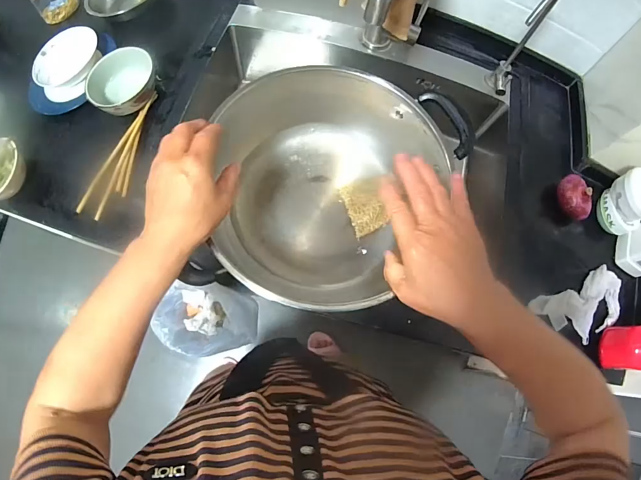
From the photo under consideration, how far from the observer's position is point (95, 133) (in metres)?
0.563

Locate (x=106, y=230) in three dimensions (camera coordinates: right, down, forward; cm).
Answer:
(-33.7, -1.8, 55.4)

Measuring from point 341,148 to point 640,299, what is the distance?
644mm

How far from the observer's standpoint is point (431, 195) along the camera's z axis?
13.44 inches

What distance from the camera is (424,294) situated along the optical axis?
1.044ft

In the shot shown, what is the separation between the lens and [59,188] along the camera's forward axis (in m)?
0.547

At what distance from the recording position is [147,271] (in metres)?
0.287

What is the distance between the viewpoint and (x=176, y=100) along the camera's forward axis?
592 millimetres

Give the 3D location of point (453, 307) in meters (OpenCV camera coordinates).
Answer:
(0.108, 0.054, 0.303)

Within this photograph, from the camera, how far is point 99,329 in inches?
10.42

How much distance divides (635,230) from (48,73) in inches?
43.86

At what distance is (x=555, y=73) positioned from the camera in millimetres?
645

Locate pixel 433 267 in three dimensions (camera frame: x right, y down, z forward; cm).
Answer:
(9.2, 2.2, 31.1)

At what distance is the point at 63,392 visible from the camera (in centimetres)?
23.8

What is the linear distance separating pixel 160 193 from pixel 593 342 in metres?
0.706

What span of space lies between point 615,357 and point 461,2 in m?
0.678
